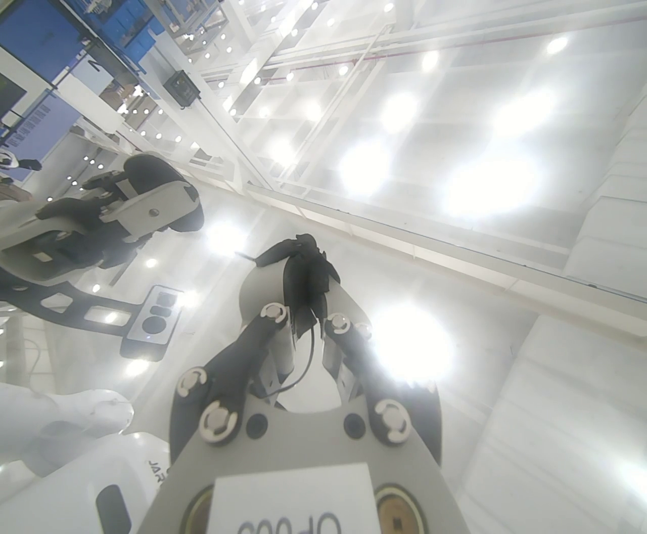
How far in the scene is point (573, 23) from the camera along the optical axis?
8.770ft

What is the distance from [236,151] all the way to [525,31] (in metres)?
4.269

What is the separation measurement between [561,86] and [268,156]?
175.93 inches

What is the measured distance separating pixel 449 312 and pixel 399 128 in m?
2.907

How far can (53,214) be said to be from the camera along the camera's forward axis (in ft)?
0.531

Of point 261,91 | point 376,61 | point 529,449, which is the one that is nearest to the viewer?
point 529,449

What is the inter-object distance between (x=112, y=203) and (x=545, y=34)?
521.3cm

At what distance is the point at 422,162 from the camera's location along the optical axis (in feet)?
10.965

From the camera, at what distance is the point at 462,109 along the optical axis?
3.376 metres

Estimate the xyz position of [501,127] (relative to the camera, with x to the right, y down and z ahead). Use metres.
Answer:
(2.405, -1.742, 2.851)

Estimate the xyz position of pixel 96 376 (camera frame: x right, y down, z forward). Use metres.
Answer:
(-4.147, 2.156, 4.355)

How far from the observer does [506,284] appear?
1.955m

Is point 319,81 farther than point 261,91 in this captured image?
No

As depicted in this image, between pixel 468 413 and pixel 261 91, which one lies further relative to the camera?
pixel 261 91

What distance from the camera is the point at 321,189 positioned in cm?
352.2

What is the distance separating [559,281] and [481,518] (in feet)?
6.111

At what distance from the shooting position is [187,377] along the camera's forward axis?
7.3 centimetres

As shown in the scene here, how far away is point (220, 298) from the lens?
15.006 feet

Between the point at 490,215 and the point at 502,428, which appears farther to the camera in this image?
the point at 490,215

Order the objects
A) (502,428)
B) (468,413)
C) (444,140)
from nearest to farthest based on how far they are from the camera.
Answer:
(502,428), (468,413), (444,140)

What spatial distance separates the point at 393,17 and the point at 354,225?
14.784 feet

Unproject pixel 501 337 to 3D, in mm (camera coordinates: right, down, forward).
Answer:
(1996, 750, 2361)

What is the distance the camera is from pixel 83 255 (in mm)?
171
